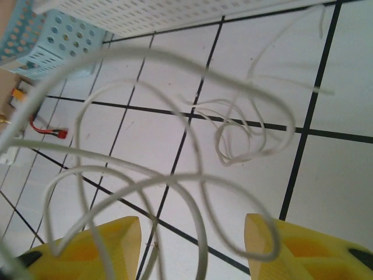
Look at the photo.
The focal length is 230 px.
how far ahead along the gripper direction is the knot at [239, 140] 0.095 m
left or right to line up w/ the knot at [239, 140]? Right
